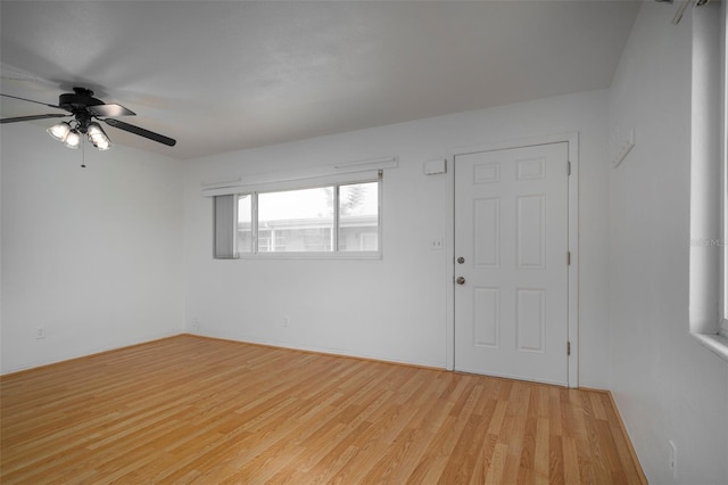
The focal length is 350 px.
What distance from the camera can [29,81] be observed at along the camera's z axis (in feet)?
9.01

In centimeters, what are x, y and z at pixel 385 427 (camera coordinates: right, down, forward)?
(14, 126, 242)

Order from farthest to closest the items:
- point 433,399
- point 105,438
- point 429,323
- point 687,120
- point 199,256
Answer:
point 199,256
point 429,323
point 433,399
point 105,438
point 687,120

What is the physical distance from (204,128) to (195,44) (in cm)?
171

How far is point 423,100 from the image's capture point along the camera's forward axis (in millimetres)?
3256

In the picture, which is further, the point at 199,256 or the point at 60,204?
the point at 199,256

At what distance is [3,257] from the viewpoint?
3.59 metres

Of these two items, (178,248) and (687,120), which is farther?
(178,248)

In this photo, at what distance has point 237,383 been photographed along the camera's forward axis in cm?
328

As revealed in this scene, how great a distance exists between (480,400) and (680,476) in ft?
5.16

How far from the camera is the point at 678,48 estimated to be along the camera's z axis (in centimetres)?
143

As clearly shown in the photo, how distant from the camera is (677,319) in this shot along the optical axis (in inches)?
56.2

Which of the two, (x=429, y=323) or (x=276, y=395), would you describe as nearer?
(x=276, y=395)

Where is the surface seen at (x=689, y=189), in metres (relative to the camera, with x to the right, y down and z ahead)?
(1.19, -0.19, 1.29)

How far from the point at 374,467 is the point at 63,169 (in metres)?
4.59

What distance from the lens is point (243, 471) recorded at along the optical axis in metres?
1.94

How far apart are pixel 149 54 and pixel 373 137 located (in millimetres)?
2208

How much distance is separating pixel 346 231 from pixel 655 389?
3.08m

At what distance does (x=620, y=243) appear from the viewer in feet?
8.38

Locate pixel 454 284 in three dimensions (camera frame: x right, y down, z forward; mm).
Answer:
(903, 415, 3535)

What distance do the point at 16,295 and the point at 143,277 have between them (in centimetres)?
132

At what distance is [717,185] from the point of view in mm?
1232

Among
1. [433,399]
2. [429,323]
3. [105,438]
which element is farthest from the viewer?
[429,323]
